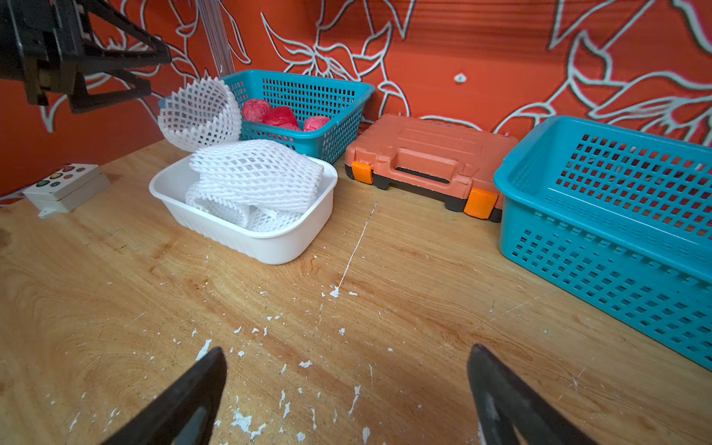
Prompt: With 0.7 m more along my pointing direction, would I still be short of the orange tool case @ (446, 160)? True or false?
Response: False.

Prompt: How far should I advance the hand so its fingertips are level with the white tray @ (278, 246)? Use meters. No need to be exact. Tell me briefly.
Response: 0.18 m from the fingertips.

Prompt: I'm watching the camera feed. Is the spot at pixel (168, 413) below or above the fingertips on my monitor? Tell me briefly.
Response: In the shot, the spot at pixel (168, 413) is below the fingertips.

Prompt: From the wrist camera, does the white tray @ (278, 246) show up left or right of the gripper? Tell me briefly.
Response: My answer: left.

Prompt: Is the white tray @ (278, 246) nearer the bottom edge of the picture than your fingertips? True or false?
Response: False.

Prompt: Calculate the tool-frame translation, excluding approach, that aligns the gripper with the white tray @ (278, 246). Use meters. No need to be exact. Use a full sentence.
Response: It's 0.08 m to the left and 0.07 m down in the gripper's frame.

